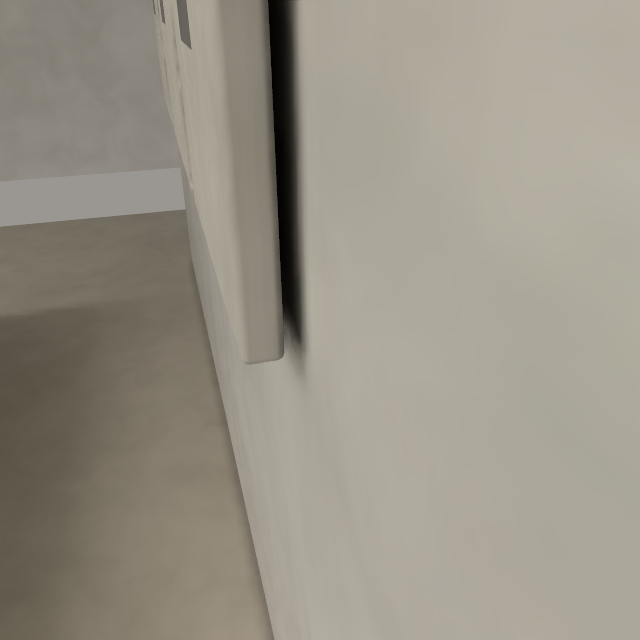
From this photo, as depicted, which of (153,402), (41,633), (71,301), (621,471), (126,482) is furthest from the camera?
(71,301)

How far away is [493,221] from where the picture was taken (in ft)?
0.78

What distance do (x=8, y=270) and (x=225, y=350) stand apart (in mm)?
2593

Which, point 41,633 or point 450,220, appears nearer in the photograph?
point 450,220

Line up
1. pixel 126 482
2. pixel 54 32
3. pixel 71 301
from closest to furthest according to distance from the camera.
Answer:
pixel 126 482, pixel 71 301, pixel 54 32

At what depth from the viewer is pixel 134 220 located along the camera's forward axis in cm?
465.5

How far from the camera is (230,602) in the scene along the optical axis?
5.670 feet

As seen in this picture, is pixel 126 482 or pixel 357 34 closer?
pixel 357 34

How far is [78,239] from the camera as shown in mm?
4306

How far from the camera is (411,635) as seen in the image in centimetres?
42.1

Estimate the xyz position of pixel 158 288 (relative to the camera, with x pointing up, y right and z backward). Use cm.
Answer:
(19.1, -98.2, -357.6)

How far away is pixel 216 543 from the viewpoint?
1914 mm

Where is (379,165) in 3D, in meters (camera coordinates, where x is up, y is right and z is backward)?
(0.093, 0.036, -0.354)

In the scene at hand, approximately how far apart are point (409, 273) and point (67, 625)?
178.3 centimetres

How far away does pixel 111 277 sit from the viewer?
3722 mm

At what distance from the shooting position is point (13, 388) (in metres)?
2.68

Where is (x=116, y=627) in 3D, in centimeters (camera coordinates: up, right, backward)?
(-86.9, -57.5, -166.3)

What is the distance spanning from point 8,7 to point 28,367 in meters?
3.88

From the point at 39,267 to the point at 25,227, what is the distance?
876 millimetres

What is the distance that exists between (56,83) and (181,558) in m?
5.01

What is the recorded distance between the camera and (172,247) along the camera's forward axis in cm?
415.2

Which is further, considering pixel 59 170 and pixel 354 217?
pixel 59 170

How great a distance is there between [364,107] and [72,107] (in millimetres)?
5985
